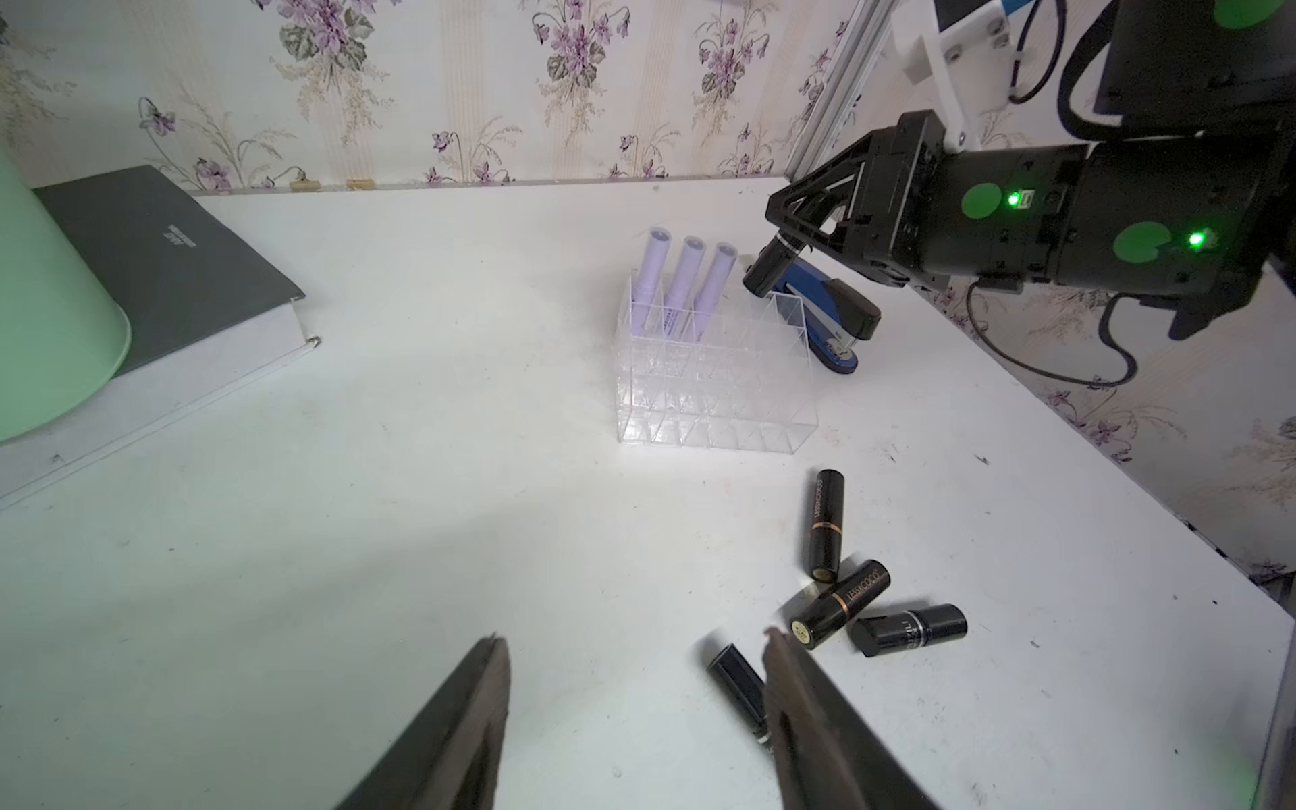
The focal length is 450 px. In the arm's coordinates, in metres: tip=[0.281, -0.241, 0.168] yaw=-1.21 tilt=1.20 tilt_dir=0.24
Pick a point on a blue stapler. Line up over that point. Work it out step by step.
Blue stapler: pixel (844, 316)
Going straight down, the gripper lands at: (543, 748)
Error right in the picture ~ 0.233 m
Error up in the picture ~ 0.311 m
Picture right, in the arm's axes = (cos(yaw), sin(yaw)) = (cos(-1.21), sin(-1.21)) = (0.353, -0.936)
Picture up, in the arm's axes = (-sin(yaw), cos(yaw)) = (0.936, 0.353)
Move = error right * picture right + error up * picture up = 0.233 * (0.353, -0.936) + 0.311 * (0.936, 0.353) = (0.373, -0.108) m
Target = tip + move = (0.281, -0.241) + (0.373, -0.108) = (0.654, -0.349) m
Length of the move = sqrt(0.373**2 + (-0.108)**2) = 0.388 m
Already lined up (within 0.02 m)? 0.388 >= 0.02, so no
